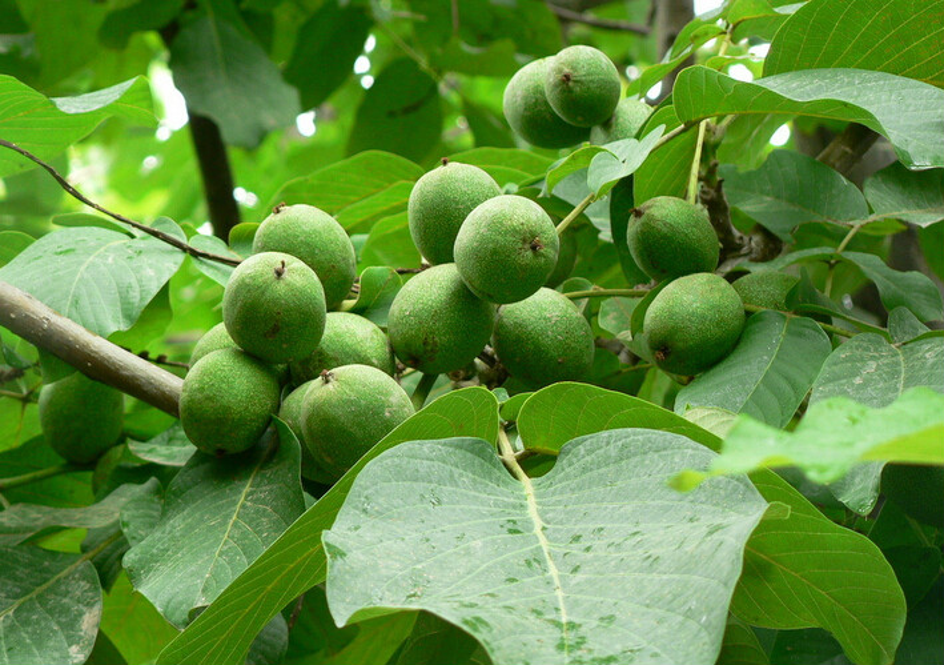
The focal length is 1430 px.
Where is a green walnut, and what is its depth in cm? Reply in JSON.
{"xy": [274, 307], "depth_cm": 58.3}
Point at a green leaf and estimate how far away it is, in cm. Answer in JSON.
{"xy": [595, 415], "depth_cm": 54.8}
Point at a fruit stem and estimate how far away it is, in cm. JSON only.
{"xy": [607, 293], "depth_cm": 67.8}
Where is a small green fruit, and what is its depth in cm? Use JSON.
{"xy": [438, 321], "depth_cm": 60.3}
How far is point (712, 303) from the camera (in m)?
0.613
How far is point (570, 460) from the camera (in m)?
0.530
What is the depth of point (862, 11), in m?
0.624
